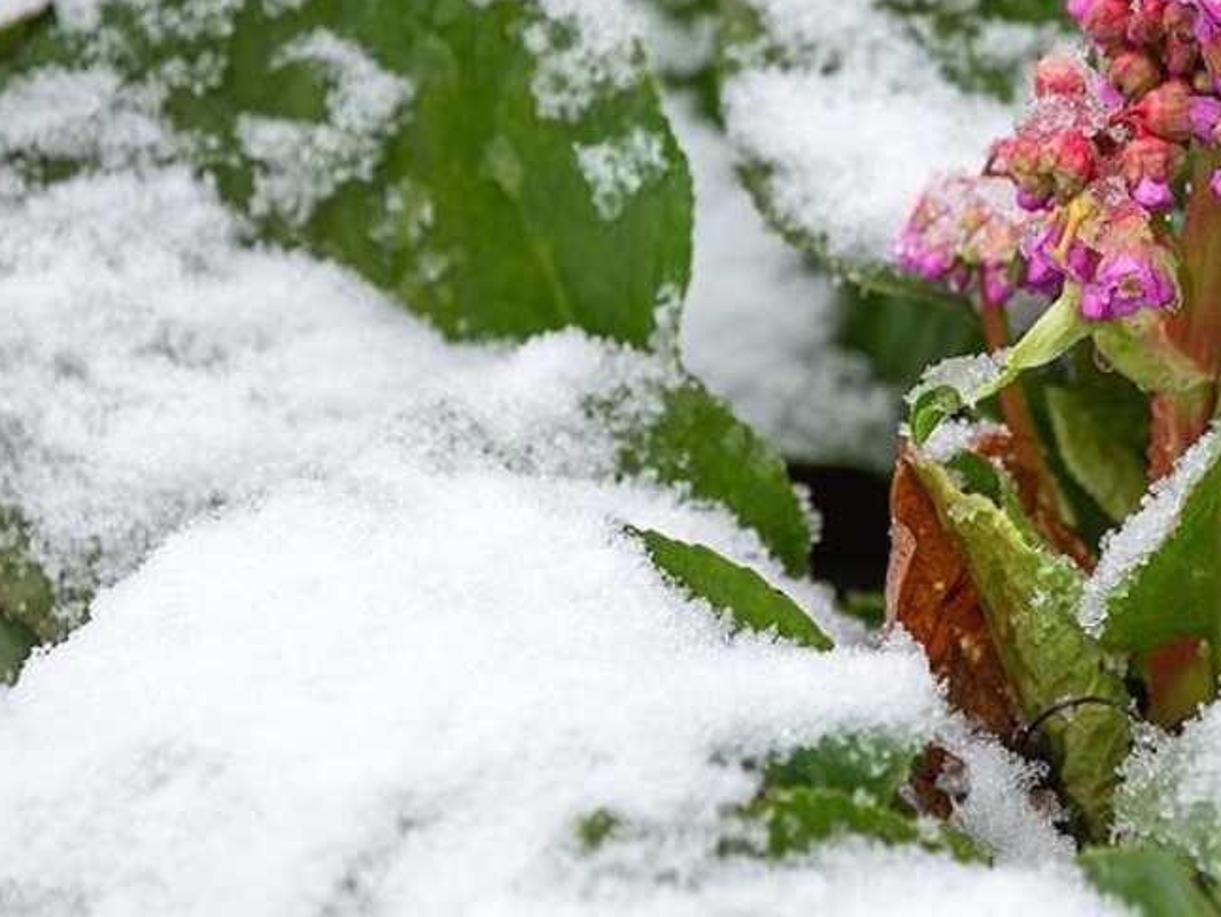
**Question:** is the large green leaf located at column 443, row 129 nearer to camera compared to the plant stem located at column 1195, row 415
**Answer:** Nope.

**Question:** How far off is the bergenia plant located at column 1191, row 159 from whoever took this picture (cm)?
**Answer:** 52.7 cm.

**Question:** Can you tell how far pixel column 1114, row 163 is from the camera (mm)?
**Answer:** 509 mm.

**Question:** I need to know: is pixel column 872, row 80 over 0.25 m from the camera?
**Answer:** Yep.

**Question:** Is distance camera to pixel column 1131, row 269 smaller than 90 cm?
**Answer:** Yep.

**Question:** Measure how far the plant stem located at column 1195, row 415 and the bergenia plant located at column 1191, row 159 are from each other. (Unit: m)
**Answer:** 0.040 m.

